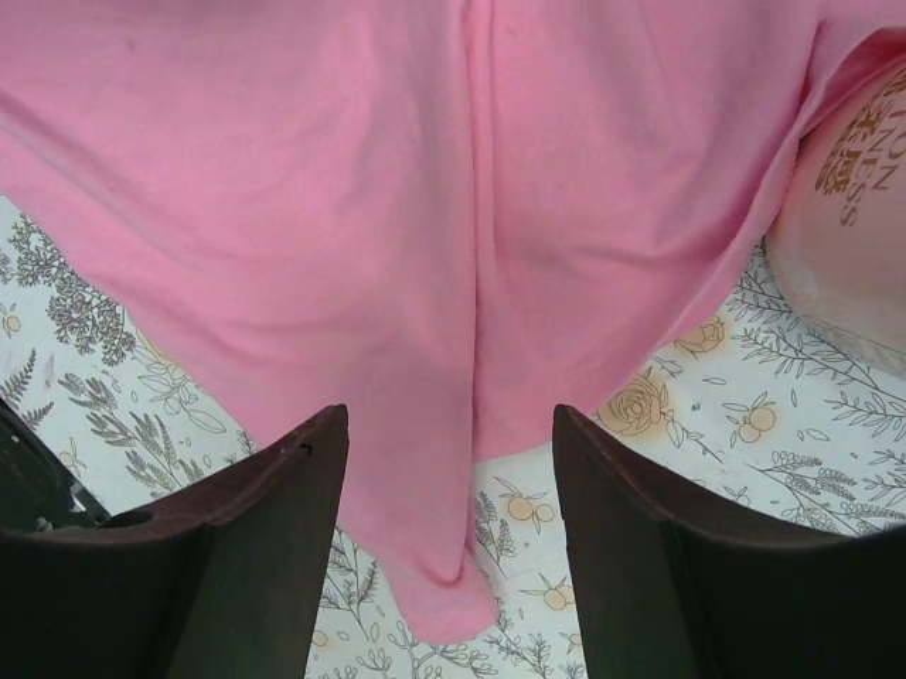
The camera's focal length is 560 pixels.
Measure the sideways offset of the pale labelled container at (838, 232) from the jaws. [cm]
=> 10.7 centimeters to the right.
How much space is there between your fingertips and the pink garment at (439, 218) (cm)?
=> ~9.1 centimeters.
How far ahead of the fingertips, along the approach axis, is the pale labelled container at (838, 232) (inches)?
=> ~1.6 inches.
